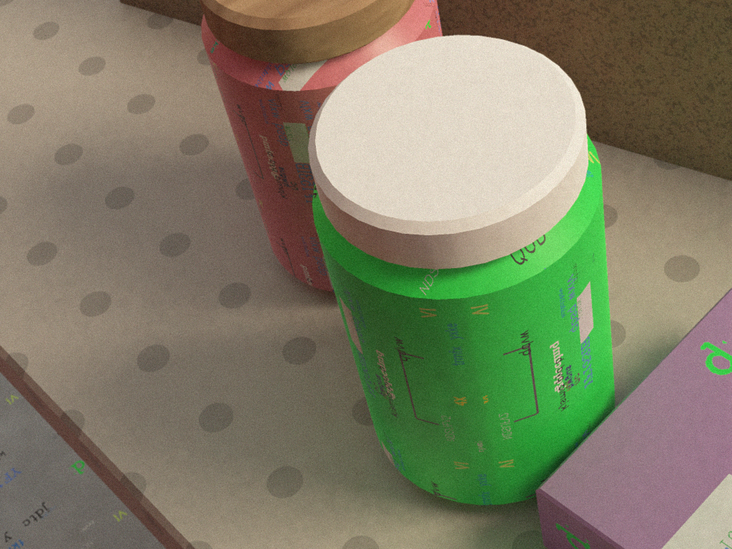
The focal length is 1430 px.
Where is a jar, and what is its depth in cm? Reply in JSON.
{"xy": [467, 261], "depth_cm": 30.0}
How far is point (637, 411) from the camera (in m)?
0.355
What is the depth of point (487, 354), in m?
0.321
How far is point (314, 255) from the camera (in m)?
0.415
